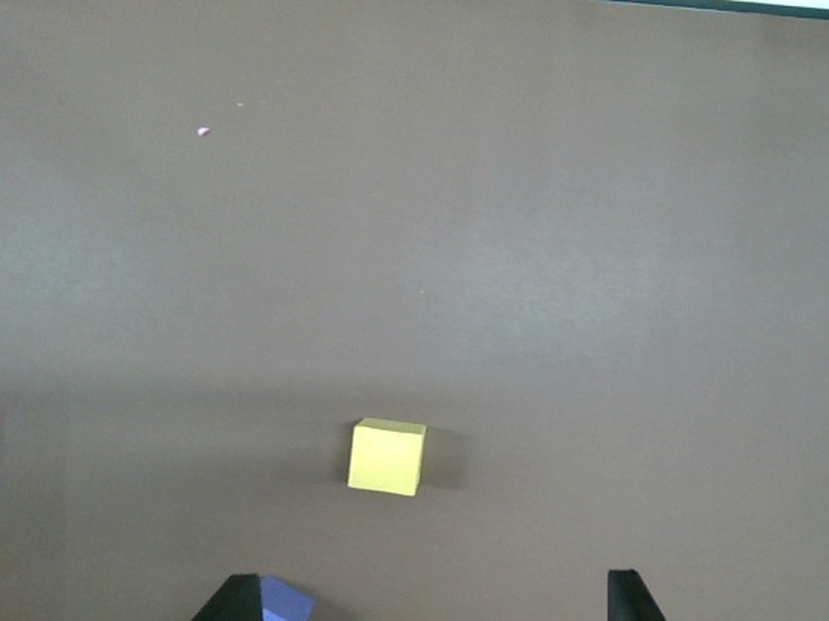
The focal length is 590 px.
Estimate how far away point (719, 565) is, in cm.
62.7
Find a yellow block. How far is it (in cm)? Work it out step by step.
Pixel: (388, 447)
Edge pixels: (352, 452), (420, 461)
Apparent span = √((420 - 352)² + (461 - 452)²) = 69 px
True span ≈ 6.4 cm
Depth = focal length × true span / apparent span = 590 × 6.4 / 69 = 54.7 cm
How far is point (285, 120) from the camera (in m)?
0.586
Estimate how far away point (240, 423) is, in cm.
60.3
